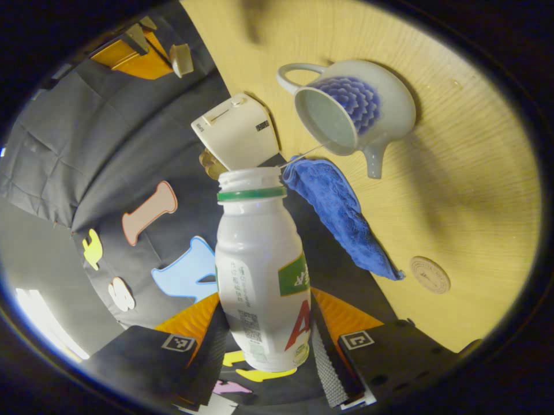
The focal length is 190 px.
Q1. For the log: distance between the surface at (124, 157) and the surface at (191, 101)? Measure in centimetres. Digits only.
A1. 39.5

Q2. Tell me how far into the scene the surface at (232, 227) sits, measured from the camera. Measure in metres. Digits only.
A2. 0.090

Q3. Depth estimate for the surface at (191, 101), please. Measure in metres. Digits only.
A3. 0.528

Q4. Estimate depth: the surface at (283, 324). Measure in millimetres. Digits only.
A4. 86

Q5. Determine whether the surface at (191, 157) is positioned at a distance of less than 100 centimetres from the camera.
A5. yep

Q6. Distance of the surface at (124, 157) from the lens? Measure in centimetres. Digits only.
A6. 56.4

